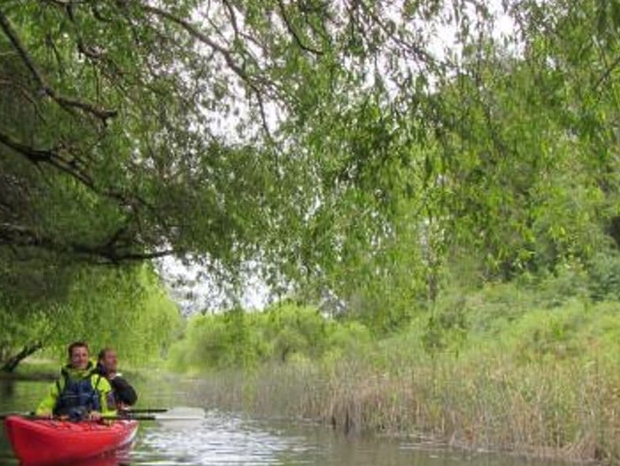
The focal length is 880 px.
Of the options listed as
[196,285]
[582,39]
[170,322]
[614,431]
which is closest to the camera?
[582,39]

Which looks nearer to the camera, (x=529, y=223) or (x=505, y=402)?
(x=529, y=223)

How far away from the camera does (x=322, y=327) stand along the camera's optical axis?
27.4 ft

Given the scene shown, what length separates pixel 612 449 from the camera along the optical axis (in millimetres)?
12406

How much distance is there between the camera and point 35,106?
7.75m

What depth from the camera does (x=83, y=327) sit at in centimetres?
1893

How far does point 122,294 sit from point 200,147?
568 centimetres

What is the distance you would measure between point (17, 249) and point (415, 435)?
8414 millimetres

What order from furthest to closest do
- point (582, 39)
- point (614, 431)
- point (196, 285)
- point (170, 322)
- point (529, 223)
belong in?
1. point (170, 322)
2. point (614, 431)
3. point (196, 285)
4. point (529, 223)
5. point (582, 39)

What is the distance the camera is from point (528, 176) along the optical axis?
5.08 meters

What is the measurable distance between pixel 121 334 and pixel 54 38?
58.8ft

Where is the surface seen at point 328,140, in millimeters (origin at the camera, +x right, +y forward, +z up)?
(138, 6612, 696)

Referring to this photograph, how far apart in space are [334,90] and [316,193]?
57.2 inches

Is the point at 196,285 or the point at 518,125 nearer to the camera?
the point at 518,125

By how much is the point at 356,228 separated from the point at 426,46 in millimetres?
1298

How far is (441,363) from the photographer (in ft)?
53.3

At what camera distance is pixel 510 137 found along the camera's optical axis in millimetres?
4932

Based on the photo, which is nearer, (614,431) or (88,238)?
(88,238)

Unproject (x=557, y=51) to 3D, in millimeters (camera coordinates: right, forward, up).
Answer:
(1291, 4602, 947)

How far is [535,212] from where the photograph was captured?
4.85 meters

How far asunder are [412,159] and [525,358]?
14.3 meters

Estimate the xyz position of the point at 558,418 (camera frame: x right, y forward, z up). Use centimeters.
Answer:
(367, 1312, -273)

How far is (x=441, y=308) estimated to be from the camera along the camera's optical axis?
8.41m
